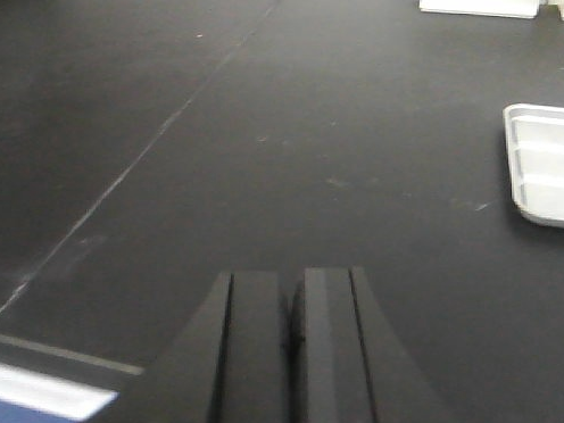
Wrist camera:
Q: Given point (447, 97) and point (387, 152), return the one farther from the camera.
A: Point (447, 97).
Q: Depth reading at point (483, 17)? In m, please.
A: Approx. 0.634 m.
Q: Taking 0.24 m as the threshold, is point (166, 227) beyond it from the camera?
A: Yes.
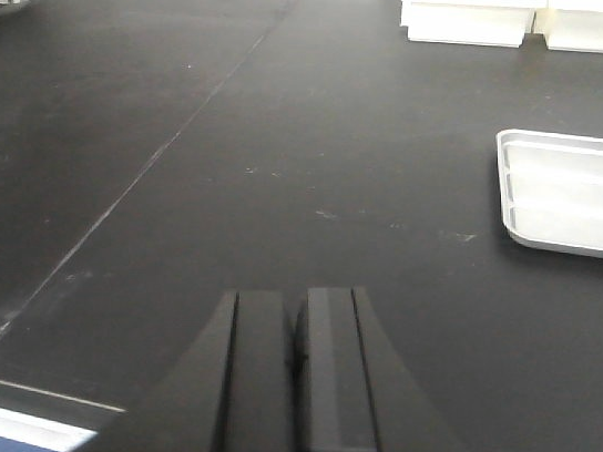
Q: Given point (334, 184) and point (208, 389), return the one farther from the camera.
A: Point (334, 184).
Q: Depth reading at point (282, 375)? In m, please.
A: Approx. 0.090 m.
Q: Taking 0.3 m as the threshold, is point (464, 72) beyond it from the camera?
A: Yes.
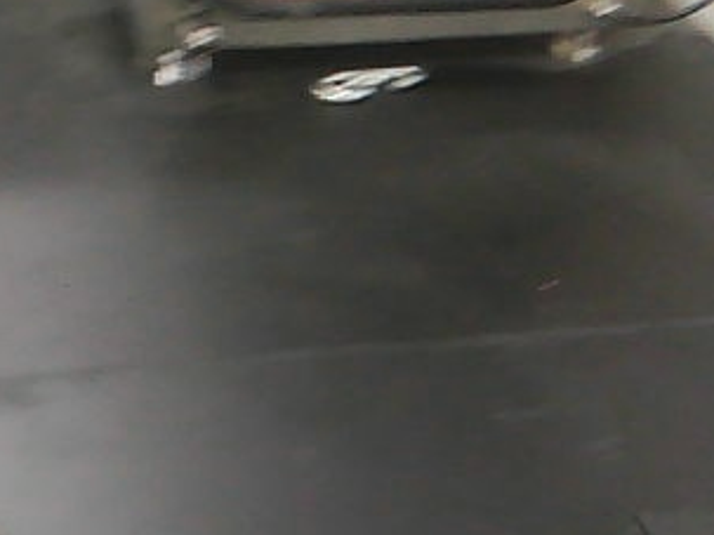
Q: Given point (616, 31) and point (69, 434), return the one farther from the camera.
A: Point (616, 31).
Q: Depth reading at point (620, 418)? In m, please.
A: Approx. 0.649 m.
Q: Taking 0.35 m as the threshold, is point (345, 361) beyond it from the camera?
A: Yes.
